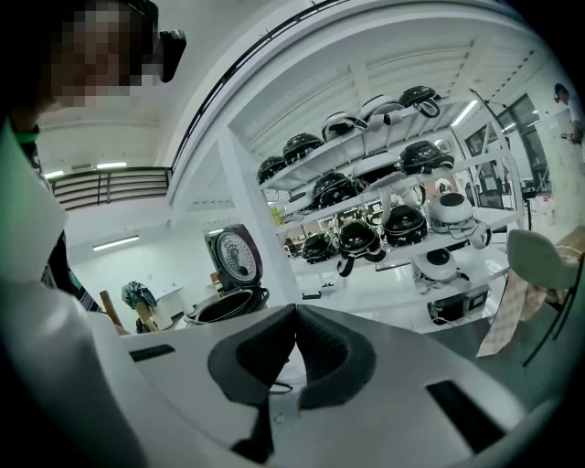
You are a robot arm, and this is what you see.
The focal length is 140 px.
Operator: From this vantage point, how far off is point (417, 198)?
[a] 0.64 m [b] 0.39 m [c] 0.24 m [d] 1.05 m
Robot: a
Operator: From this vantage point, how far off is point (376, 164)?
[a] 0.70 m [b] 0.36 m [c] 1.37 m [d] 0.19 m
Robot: a
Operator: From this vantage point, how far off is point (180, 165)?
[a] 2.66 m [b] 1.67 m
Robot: b
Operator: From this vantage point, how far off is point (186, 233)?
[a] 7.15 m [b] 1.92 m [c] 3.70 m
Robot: c
